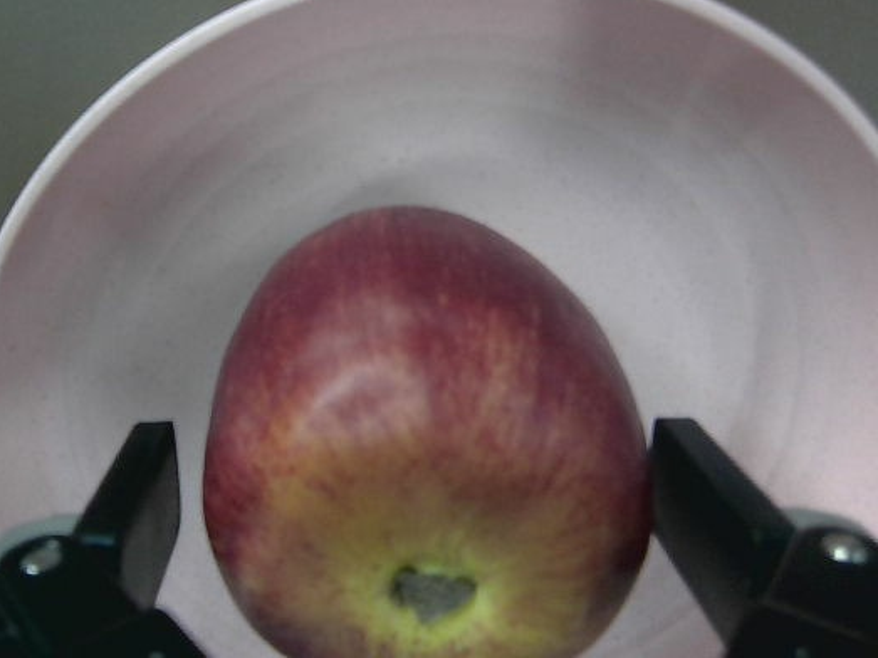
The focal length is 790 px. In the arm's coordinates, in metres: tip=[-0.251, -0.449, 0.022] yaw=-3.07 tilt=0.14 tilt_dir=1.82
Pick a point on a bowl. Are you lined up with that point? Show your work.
Bowl: pixel (588, 108)
Spot straight below the gripper: (411, 442)
Gap right in the image ≈ 0.035 m
Gap up in the image ≈ 0.064 m
Image right, in the arm's axes = (cos(yaw), sin(yaw)) = (cos(-3.07), sin(-3.07)) = (-0.997, -0.072)
Image up, in the arm's axes = (-sin(yaw), cos(yaw)) = (0.072, -0.997)
Move = gap right × image right + gap up × image up = 0.035 × (-0.997, -0.072) + 0.064 × (0.072, -0.997) = (-0.030, -0.066) m
Goal = tip + move = (-0.251, -0.449) + (-0.030, -0.066) = (-0.281, -0.515) m
Length of the move = √((-0.030)² + (-0.066)²) = 0.072 m
Lined up (within 0.02 m)? 0.072 ≥ 0.02, so no
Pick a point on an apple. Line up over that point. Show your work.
Apple: pixel (428, 482)
Spot straight below the gripper: (411, 442)
Gap right in the image ≈ -0.001 m
Gap up in the image ≈ 0.026 m (measured parallel to the ground, though from here the point appears below the landing spot)
Image right, in the arm's axes = (cos(yaw), sin(yaw)) = (cos(-3.07), sin(-3.07)) = (-0.997, -0.072)
Image up, in the arm's axes = (-sin(yaw), cos(yaw)) = (0.072, -0.997)
Move = gap right × image right + gap up × image up = -0.001 × (-0.997, -0.072) + 0.026 × (0.072, -0.997) = (0.003, -0.026) m
Goal = tip + move = (-0.251, -0.449) + (0.003, -0.026) = (-0.248, -0.475) m
Length of the move = √(0.003² + (-0.026)²) = 0.026 m
Already lined up (within 0.02 m)? 0.026 ≥ 0.02, so no
